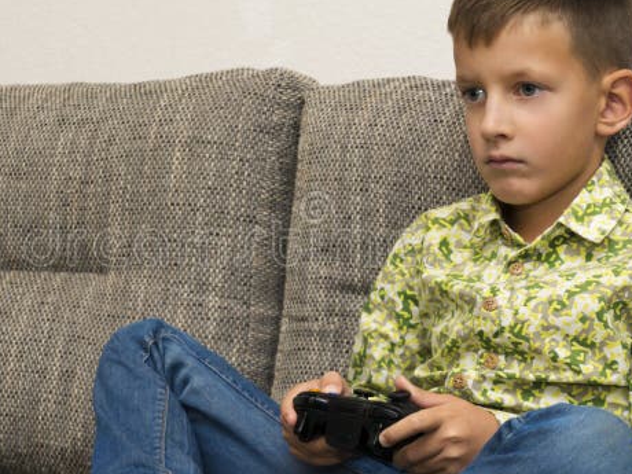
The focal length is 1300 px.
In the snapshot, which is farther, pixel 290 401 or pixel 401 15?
pixel 401 15

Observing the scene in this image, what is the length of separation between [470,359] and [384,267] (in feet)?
0.65

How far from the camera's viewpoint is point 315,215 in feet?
5.36

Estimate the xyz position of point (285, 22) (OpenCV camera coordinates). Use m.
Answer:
(-0.05, -0.34, 2.03)

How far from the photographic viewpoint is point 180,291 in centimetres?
168

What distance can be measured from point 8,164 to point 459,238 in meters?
0.70

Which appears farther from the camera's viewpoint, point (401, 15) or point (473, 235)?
point (401, 15)

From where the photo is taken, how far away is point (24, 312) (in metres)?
1.75

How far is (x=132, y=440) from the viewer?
1329mm

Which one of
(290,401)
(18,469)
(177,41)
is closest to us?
(290,401)

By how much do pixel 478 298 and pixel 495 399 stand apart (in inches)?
4.3

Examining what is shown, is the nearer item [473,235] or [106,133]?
[473,235]

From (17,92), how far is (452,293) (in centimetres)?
80

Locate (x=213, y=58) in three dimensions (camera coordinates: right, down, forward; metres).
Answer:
(-0.17, -0.29, 2.09)

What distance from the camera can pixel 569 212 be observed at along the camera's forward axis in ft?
4.52

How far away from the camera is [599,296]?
1.31m

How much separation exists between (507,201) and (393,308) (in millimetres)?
188

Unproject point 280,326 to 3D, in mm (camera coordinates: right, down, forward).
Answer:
(-45, 116, 1679)

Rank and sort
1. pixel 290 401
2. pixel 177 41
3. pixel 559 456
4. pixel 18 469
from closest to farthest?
pixel 559 456 < pixel 290 401 < pixel 18 469 < pixel 177 41

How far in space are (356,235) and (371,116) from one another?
0.16 metres

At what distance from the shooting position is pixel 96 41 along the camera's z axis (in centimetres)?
220

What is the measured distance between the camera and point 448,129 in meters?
1.57

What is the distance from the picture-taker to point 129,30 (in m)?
2.17
